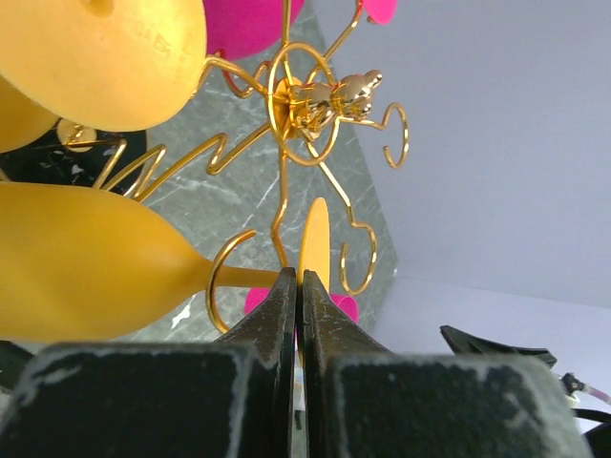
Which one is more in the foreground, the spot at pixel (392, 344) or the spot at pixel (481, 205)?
The spot at pixel (481, 205)
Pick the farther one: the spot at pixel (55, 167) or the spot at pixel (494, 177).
The spot at pixel (494, 177)
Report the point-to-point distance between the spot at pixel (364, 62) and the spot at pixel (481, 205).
~42.3 cm
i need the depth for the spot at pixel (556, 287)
~94.5 cm
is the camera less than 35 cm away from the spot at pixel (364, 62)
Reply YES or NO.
NO
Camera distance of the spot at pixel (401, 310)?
~112.1 cm
